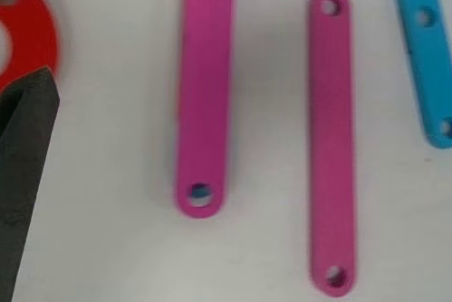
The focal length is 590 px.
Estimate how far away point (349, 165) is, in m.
0.24
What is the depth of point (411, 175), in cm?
25.8
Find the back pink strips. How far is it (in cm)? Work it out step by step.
Pixel: (330, 138)
Edges: (310, 142), (354, 142)
Size in pixels = 354 − 310 = 44 px
Physical size ≈ 1.9 cm
Depth = focal length × physical size ÷ size in pixels = 590 × 1.9 ÷ 44 = 25.5 cm
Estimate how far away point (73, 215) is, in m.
0.22
